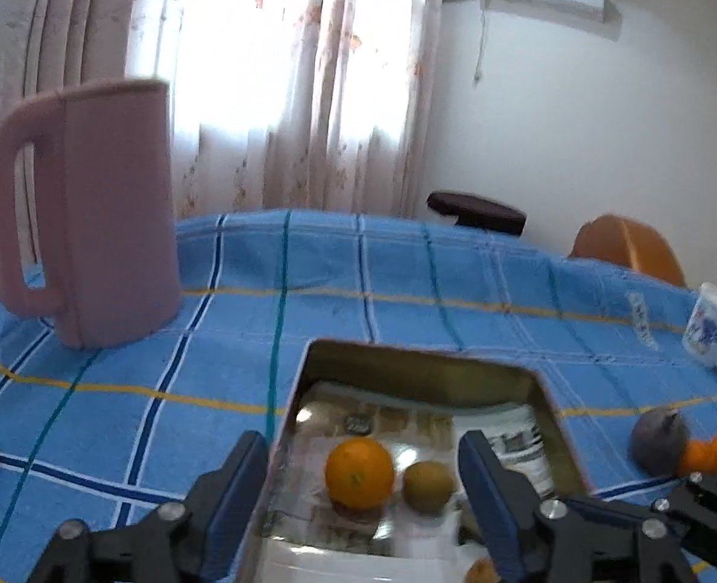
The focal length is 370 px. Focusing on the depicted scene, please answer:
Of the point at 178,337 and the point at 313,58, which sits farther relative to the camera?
the point at 313,58

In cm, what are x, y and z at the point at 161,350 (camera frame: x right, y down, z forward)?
(-15.4, 4.2, 25.6)

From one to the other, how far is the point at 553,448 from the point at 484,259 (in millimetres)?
263

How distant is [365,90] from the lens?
1.68 meters

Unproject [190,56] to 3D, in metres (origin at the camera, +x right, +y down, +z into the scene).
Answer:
(-0.454, -0.667, 0.791)

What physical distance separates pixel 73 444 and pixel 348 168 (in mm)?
1707

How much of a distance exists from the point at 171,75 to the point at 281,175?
0.62 meters

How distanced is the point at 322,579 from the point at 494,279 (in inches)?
13.71

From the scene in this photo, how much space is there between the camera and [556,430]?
0.17 metres

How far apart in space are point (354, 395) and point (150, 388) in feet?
0.46

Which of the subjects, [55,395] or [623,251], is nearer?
[55,395]

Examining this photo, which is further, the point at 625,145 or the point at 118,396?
the point at 625,145

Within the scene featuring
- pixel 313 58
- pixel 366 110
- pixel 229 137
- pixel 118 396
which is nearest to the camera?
pixel 118 396

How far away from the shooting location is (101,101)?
0.19 metres

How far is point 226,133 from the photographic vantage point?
1051mm

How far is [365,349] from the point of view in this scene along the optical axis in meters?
0.22

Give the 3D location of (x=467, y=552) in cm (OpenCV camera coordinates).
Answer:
(5.3, 12.4, 13.9)

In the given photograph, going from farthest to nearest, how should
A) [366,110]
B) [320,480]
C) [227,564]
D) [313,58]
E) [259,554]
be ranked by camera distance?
1. [366,110]
2. [313,58]
3. [320,480]
4. [259,554]
5. [227,564]

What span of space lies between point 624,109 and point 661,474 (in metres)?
2.59

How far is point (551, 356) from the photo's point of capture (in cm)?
31.4

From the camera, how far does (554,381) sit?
27.8cm

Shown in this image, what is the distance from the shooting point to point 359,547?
0.458 ft

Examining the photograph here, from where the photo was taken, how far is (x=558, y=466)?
0.16m
